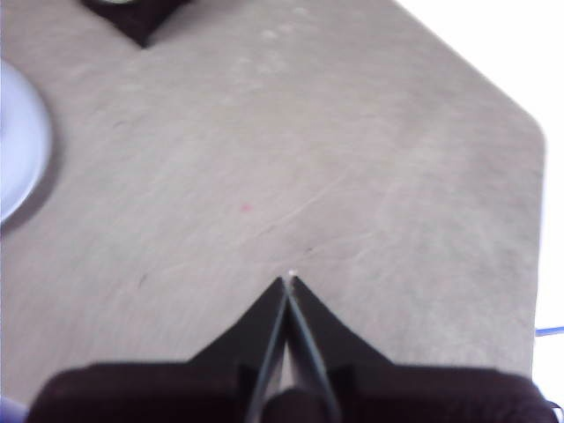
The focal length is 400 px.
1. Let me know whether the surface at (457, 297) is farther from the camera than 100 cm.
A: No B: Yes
A: No
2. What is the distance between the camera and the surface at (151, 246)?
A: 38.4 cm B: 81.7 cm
A: 38.4 cm
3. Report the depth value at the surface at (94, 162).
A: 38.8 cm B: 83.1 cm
A: 38.8 cm
